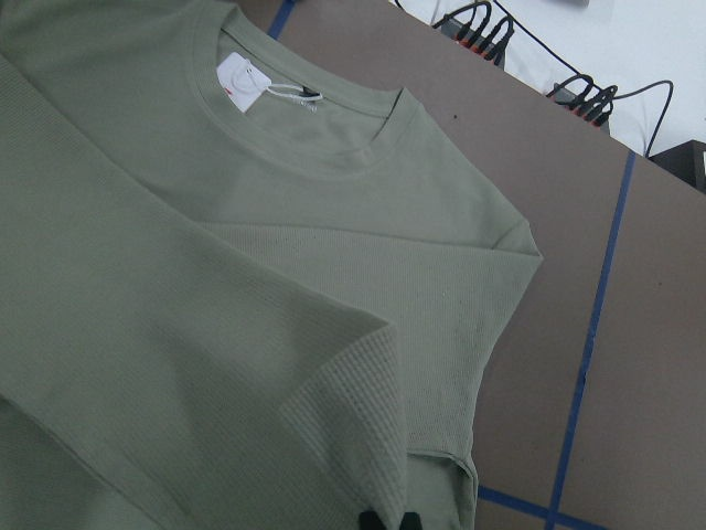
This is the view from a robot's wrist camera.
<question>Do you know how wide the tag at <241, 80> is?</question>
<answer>My estimate is 41 millimeters.</answer>
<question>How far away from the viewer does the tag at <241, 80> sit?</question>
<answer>Roughly 428 millimeters.</answer>
